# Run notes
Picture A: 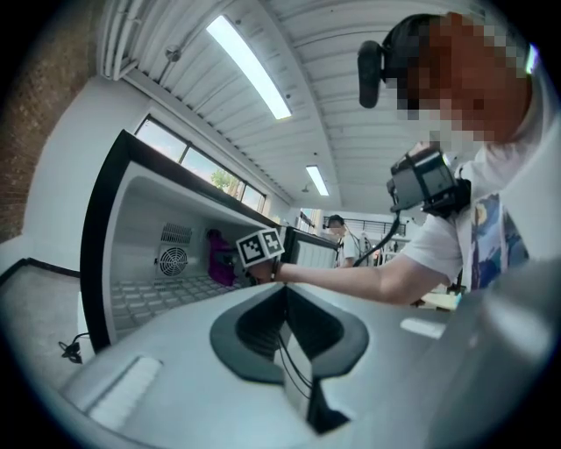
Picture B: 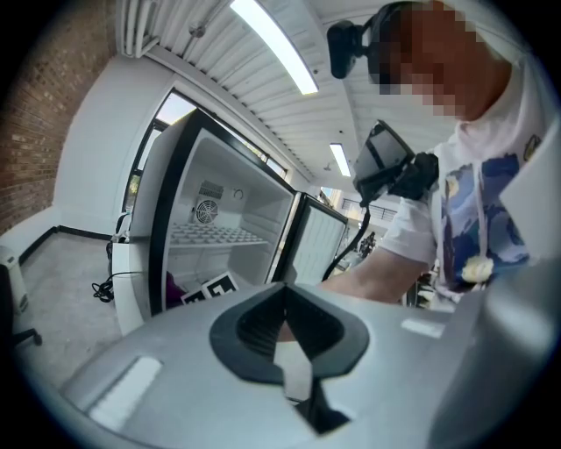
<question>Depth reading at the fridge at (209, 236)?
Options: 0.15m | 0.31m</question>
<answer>0.31m</answer>
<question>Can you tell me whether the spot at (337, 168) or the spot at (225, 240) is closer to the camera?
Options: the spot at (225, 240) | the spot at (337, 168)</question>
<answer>the spot at (225, 240)</answer>
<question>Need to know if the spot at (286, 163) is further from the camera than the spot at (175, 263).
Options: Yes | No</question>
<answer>Yes</answer>
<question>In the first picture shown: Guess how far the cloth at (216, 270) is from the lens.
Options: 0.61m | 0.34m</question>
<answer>0.34m</answer>
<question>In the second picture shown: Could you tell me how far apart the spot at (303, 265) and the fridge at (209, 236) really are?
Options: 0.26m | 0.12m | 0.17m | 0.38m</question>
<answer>0.38m</answer>
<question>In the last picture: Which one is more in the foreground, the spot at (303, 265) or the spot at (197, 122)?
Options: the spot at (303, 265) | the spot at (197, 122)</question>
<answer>the spot at (197, 122)</answer>
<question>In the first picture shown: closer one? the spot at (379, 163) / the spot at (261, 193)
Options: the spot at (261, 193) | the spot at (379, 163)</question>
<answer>the spot at (379, 163)</answer>
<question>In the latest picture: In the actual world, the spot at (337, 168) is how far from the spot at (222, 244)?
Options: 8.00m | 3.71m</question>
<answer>3.71m</answer>
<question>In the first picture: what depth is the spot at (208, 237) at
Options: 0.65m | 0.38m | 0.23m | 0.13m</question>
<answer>0.38m</answer>
